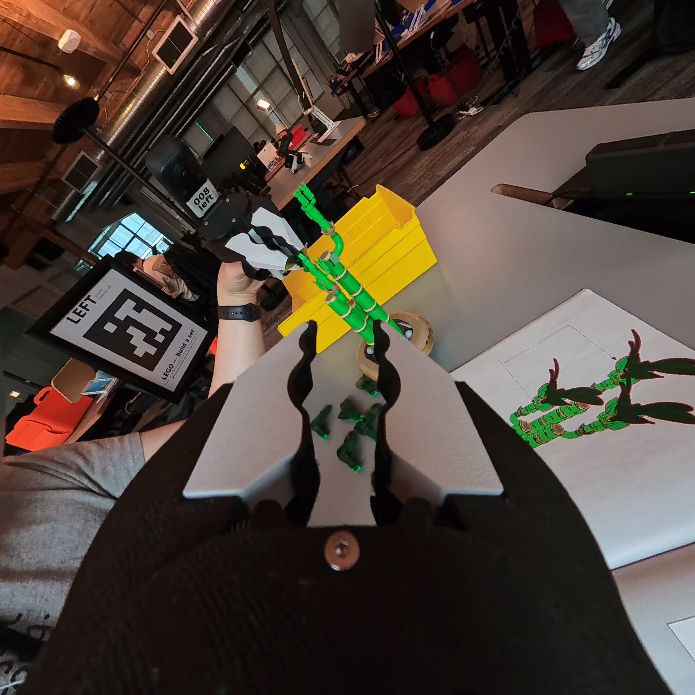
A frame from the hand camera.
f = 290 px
[INFO] depth at pixel (411, 5) (feet): 8.1
[INFO] more distant: pixel (585, 359) or pixel (681, 467): pixel (585, 359)
[INFO] pixel (457, 105) depth (from camera) (feet): 9.7
[INFO] pixel (620, 374) camera distance (feet): 0.8
[INFO] pixel (82, 383) distance to camera (feet): 7.3
[INFO] depth to pixel (29, 165) (feet): 15.7
